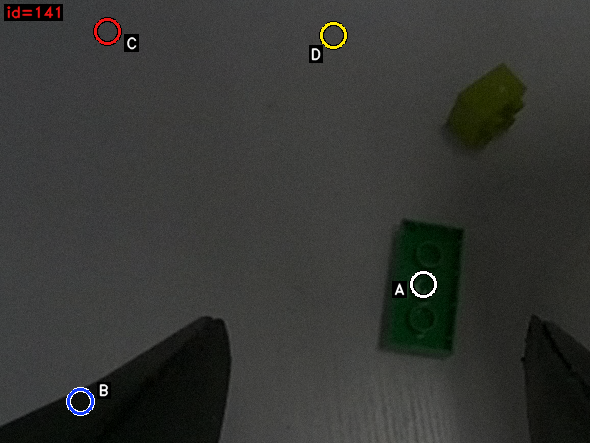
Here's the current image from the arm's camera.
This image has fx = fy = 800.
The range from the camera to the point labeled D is 441 millimetres.
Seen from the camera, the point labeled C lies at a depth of 436 millimetres.
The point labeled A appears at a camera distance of 382 millimetres.
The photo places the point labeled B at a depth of 107 millimetres.
